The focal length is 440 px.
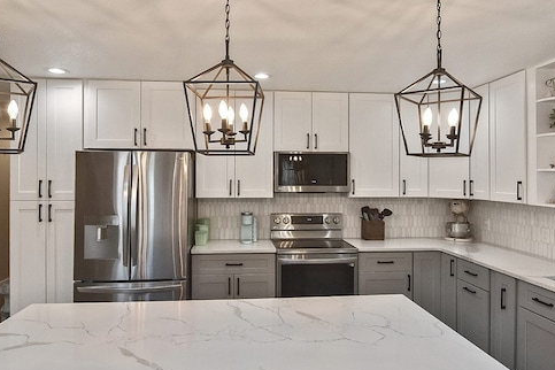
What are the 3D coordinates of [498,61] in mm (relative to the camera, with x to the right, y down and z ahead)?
(1532, -857, 2930)

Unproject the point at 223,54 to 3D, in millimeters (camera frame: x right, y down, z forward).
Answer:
(-358, -873, 2917)

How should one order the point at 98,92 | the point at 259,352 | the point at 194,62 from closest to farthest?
the point at 259,352
the point at 194,62
the point at 98,92

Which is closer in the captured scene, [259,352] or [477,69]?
[259,352]

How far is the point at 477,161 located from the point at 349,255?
1.39 metres

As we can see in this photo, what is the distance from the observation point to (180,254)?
3599mm

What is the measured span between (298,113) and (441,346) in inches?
111

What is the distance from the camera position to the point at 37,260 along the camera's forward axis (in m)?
3.74

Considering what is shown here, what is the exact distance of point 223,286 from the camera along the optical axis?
12.4ft

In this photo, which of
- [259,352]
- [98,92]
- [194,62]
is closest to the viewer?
[259,352]

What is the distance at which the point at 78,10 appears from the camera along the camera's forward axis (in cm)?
215

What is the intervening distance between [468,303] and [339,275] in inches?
41.5

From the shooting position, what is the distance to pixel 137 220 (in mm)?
3533

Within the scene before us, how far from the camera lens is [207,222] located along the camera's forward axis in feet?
13.6

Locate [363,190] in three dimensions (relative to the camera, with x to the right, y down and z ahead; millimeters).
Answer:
(829, 47, 4176)

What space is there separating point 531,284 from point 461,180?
1.43 meters

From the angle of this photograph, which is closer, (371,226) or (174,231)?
(174,231)

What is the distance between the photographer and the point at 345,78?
11.7 ft

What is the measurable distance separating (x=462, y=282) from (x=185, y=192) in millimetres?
2348

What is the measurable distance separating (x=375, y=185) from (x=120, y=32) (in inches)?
104

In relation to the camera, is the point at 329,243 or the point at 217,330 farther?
the point at 329,243

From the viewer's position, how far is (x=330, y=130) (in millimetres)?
4121

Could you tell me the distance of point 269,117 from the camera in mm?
4061
